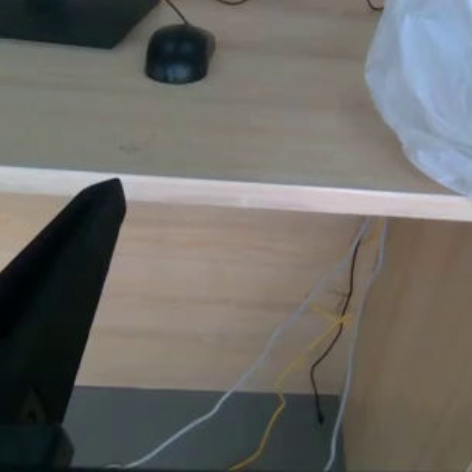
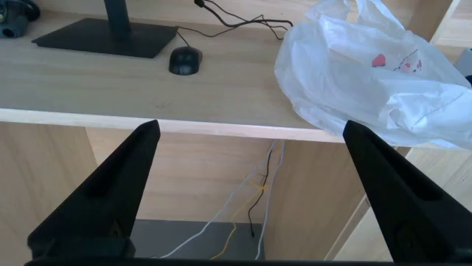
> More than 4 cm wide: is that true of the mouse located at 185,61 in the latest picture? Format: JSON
{"estimate": true}
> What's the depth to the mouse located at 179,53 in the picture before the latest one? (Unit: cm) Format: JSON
{"estimate_cm": 39.2}
